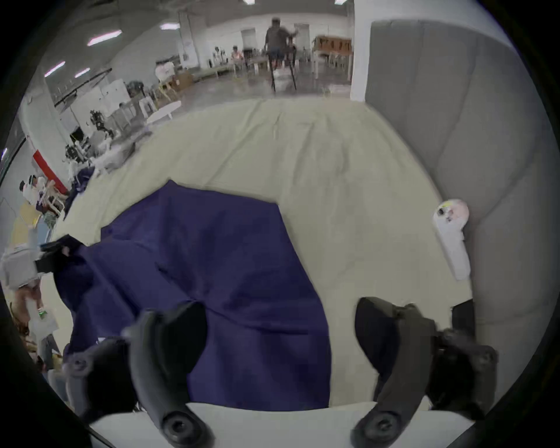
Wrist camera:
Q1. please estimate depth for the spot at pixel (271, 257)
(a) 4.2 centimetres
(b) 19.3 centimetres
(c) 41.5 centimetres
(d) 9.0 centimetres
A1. (b) 19.3 centimetres

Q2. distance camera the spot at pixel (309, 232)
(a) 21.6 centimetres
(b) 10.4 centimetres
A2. (a) 21.6 centimetres

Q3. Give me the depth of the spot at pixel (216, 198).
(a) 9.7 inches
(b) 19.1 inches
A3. (a) 9.7 inches

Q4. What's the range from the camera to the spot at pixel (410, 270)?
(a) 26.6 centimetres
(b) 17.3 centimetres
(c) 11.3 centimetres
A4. (b) 17.3 centimetres

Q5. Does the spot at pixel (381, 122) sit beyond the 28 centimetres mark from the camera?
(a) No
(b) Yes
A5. (b) Yes

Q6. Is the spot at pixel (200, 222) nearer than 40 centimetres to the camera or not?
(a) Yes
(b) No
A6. (a) Yes

